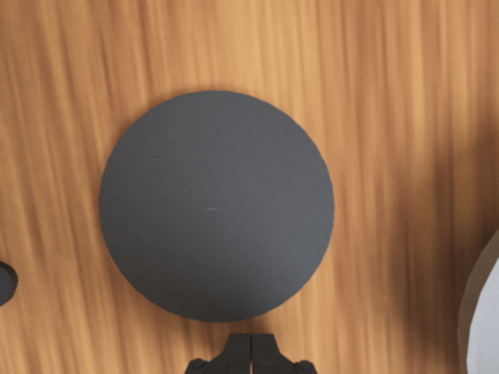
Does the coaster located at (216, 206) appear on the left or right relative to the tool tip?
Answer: left
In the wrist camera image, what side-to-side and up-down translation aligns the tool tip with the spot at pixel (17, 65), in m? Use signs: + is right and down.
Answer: (-0.098, -0.126)
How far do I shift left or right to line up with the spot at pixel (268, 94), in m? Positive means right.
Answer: 0.007
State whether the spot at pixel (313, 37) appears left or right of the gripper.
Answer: right
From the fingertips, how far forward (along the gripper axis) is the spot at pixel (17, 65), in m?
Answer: 0.007
